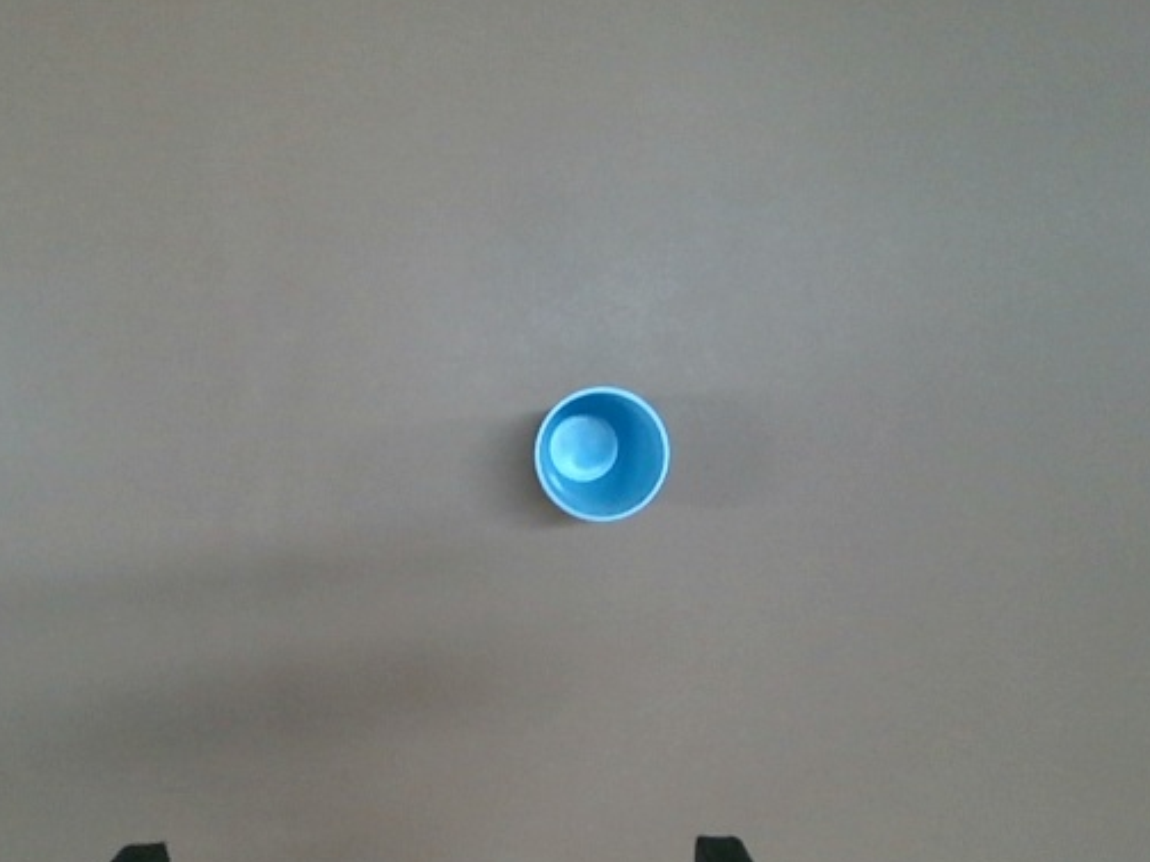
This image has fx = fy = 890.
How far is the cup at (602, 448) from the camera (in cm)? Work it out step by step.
Physical size ≈ 8.6 cm
Opposite edges: (602, 387), (602, 520)
Size in the image = 520 - 387 = 133 px
Depth = focal length × physical size / size in the image = 890 × 8.6 / 133 = 57.5 cm
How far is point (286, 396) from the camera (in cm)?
62.4
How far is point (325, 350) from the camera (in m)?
0.620
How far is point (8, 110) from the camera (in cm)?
59.9
